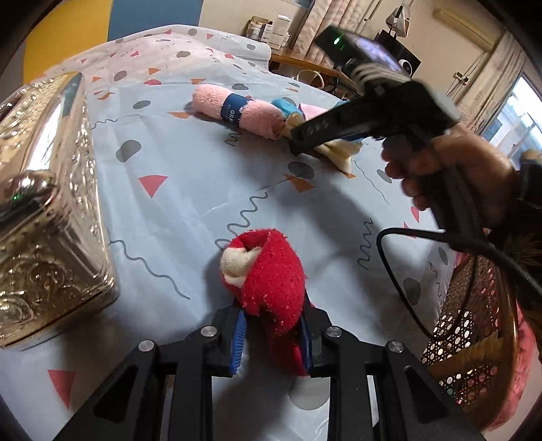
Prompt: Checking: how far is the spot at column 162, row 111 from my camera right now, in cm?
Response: It's roughly 21.1 cm from the lens.

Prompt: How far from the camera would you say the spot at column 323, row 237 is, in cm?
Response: 17.6 cm from the camera.

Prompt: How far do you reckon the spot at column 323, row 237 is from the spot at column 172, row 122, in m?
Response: Roughly 0.215 m.

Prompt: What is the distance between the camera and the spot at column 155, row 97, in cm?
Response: Roughly 22.6 cm from the viewpoint.

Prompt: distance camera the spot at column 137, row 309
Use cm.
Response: Somewhere near 10.2 cm.

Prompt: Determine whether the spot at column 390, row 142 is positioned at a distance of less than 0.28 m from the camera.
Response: Yes.

